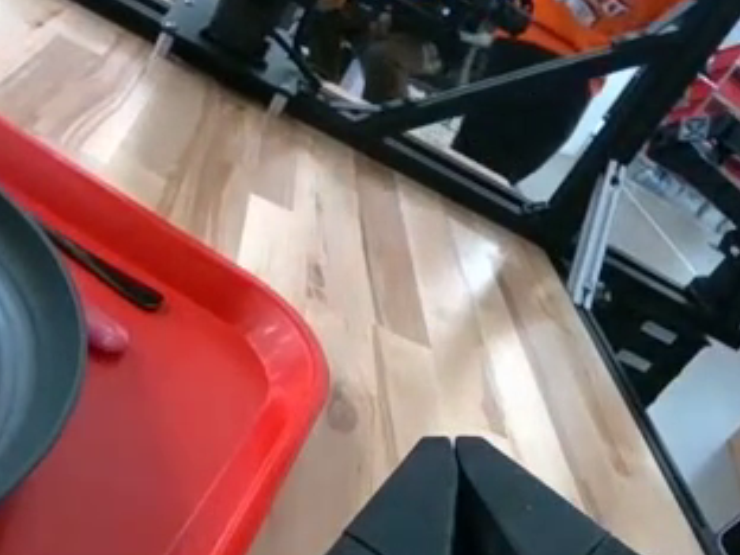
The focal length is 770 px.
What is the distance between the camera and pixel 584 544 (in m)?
0.070

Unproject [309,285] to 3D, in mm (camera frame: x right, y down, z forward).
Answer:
(-36, 6, 465)

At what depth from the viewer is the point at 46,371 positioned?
252mm

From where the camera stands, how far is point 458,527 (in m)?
0.084

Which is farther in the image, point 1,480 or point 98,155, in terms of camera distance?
point 98,155

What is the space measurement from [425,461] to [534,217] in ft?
2.329

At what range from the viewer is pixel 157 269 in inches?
15.29

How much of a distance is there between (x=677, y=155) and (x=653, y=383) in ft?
0.837

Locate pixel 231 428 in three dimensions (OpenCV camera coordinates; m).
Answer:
(-0.058, 0.064, 0.322)

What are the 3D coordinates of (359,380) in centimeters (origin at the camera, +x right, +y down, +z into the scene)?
(-0.5, 5.5, 40.6)

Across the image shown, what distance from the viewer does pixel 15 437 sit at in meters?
0.234

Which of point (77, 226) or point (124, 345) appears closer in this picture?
point (124, 345)

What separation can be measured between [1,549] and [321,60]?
1.845ft

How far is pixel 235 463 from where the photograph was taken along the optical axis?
0.303 metres

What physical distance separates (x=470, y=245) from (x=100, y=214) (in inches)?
14.41

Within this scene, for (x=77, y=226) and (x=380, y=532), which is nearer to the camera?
(x=380, y=532)

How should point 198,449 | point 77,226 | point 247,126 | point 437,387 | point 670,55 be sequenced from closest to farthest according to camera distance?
point 198,449, point 77,226, point 437,387, point 247,126, point 670,55

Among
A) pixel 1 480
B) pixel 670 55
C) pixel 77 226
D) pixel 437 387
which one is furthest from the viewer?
pixel 670 55

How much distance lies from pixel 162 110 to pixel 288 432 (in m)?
0.345

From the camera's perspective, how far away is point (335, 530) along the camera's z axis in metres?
0.304

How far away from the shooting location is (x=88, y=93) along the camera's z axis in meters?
0.537

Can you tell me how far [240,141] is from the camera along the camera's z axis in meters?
0.604

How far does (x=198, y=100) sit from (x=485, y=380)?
328mm
